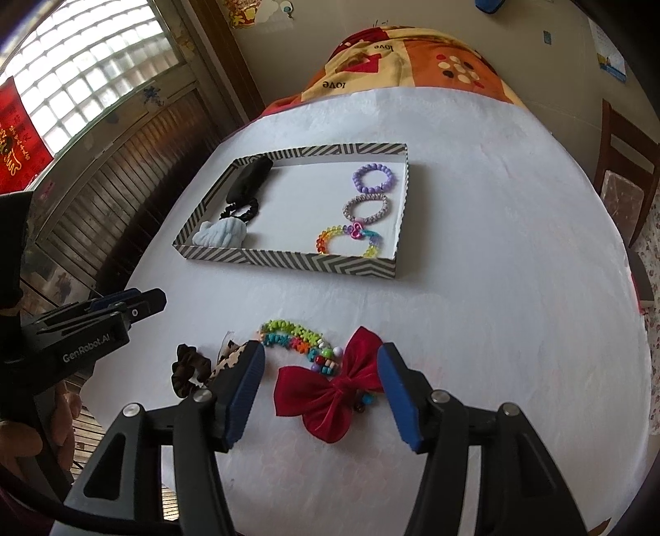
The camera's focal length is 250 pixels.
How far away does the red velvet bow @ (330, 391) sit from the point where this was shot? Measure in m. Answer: 0.197 m
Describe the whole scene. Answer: A table covered with a white cloth holds a shallow box with a black-and-white striped rim, containing beaded bracelets, a black item and a pale blue-grey item. In front of the box lie a dark red bow, more colourful beads and a dark scrunchie. Black gripper jaws reach in from the bottom, with another gripper held by a hand at the left and a wooden chair at the right.
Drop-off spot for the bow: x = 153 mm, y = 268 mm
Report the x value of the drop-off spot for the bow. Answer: 153 mm
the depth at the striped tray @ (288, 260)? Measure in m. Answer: 0.283 m
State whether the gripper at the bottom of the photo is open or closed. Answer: The gripper is open, with a wide gap between its two jaws.
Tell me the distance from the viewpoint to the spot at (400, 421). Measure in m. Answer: 0.078 m
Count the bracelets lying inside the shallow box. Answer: Three bracelets
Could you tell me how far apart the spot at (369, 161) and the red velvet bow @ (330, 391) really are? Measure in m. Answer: 0.346 m
